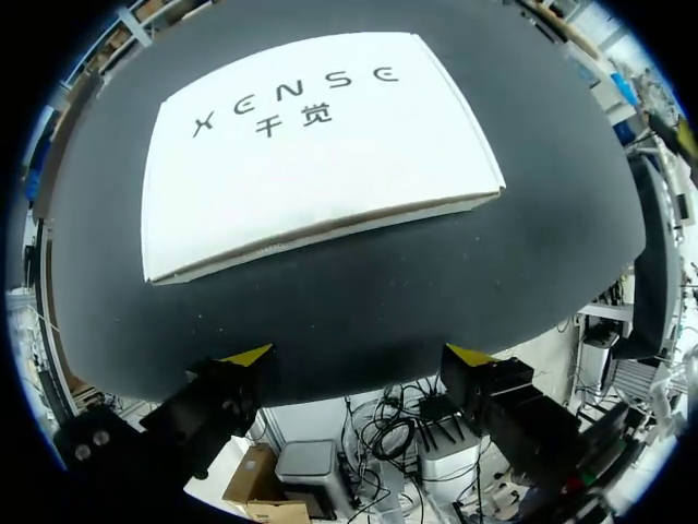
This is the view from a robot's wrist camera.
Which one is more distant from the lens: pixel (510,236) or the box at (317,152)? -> pixel (510,236)
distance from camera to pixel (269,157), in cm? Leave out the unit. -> 8.6
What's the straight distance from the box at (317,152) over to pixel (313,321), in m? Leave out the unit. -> 0.091
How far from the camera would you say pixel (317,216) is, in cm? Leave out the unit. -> 8.6
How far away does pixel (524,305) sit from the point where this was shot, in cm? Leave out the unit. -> 13.6
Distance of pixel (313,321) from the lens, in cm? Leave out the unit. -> 12.9
